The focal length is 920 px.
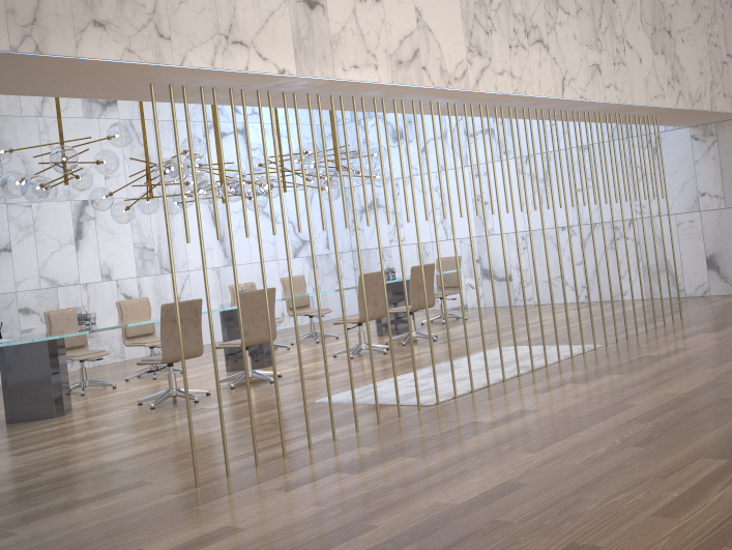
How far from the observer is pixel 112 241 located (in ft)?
46.3

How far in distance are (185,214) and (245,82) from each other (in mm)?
1060

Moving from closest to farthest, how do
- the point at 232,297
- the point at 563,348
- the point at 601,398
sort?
the point at 601,398, the point at 563,348, the point at 232,297

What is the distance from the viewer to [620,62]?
31.6 ft

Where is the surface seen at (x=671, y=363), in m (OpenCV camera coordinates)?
(2.66, 0.76, 8.03)

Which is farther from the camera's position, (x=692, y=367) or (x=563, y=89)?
(x=563, y=89)

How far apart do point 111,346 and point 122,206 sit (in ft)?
12.6

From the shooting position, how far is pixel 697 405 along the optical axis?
6.20 meters

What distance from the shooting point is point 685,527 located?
12.7 feet

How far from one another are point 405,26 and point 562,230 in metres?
8.62

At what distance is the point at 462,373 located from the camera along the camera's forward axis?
871 centimetres

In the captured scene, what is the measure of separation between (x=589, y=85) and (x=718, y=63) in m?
3.60

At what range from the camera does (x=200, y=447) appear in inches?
267

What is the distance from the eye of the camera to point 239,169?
19.6 feet

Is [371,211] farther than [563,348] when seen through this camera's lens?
Yes

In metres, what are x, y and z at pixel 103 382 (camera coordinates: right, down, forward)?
(-3.10, 1.27, 10.92)

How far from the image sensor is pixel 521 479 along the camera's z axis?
492cm

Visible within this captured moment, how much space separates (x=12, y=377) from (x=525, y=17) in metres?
5.99

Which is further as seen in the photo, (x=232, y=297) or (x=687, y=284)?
(x=687, y=284)

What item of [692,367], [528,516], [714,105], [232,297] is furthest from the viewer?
[232,297]

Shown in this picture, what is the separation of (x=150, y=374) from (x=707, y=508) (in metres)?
8.93

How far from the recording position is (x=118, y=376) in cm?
1213

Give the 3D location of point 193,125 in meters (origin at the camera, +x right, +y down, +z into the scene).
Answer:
(-2.92, -2.52, 15.40)
